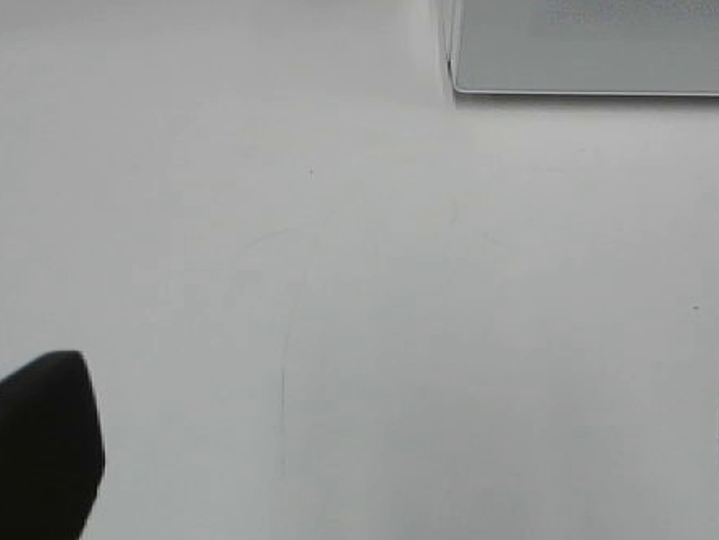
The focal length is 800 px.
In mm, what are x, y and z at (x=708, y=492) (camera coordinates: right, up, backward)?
(163, -104, -373)

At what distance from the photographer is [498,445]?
0.39m

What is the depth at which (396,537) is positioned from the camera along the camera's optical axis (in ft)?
1.20

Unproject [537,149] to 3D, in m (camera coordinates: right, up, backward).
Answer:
(0.117, 0.079, -0.514)

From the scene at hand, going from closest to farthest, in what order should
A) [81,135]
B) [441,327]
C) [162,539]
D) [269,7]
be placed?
1. [162,539]
2. [441,327]
3. [81,135]
4. [269,7]

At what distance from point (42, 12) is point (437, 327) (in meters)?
0.42

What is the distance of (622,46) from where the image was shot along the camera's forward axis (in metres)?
0.49

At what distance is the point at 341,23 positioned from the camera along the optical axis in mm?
618

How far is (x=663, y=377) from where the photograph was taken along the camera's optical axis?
1.346ft

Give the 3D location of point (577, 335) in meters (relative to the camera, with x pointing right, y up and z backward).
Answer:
(0.118, -0.036, -0.429)

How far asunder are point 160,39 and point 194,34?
0.083 ft

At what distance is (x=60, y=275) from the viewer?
467 millimetres

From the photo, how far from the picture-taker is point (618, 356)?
1.375 ft

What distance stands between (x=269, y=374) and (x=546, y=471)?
0.484 ft

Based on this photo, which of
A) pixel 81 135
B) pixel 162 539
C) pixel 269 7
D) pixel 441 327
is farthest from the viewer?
pixel 269 7

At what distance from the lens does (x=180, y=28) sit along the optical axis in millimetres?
618

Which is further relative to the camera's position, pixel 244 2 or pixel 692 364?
pixel 244 2

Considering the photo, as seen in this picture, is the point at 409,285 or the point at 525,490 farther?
the point at 409,285

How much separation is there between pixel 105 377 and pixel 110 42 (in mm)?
297

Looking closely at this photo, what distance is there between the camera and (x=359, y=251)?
47.1 centimetres

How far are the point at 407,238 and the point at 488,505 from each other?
166 millimetres

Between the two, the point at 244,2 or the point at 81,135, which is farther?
the point at 244,2

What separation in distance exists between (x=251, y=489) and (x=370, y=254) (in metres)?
0.15
